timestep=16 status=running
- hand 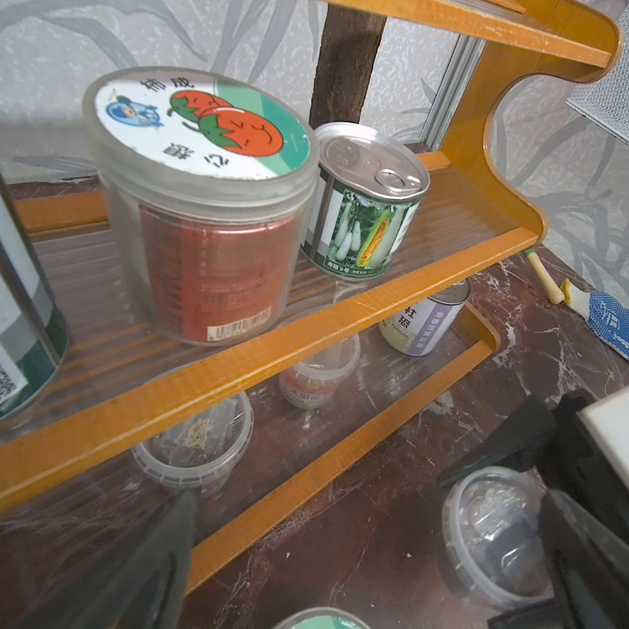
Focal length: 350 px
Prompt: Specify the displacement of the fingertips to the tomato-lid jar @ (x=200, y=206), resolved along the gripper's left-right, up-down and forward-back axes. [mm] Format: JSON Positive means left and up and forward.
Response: {"left_mm": 55, "up_mm": 64, "forward_mm": 59}

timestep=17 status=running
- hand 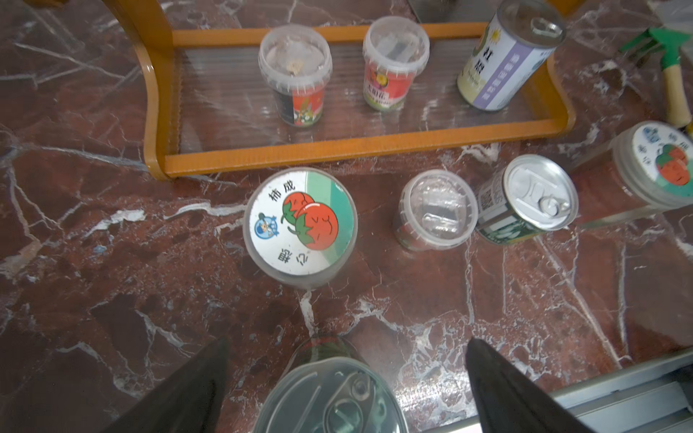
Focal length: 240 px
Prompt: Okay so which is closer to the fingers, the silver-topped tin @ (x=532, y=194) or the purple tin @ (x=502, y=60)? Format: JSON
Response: {"estimate": "silver-topped tin"}

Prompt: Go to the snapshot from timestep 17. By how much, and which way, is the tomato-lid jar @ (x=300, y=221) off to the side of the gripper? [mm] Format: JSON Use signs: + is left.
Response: {"left_mm": 33}

